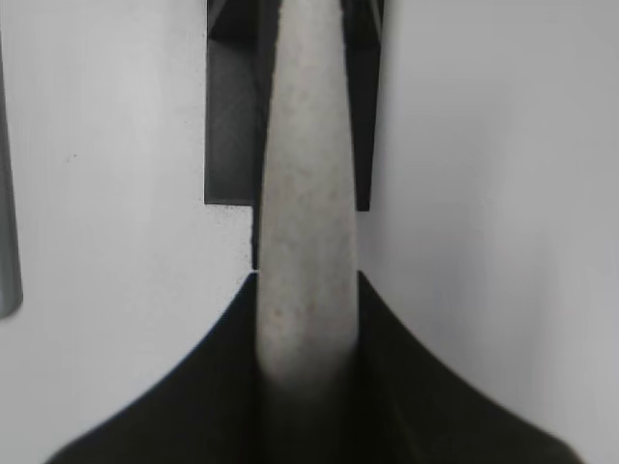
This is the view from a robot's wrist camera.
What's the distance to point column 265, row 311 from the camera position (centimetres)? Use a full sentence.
In this image, the depth of point column 265, row 311 is roughly 7.8 cm.

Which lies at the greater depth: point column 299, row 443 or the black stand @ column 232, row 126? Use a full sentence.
Of the pair point column 299, row 443 and the black stand @ column 232, row 126, the one farther out is the black stand @ column 232, row 126.

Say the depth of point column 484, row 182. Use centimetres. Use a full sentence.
In camera coordinates, point column 484, row 182 has a depth of 23.8 cm.

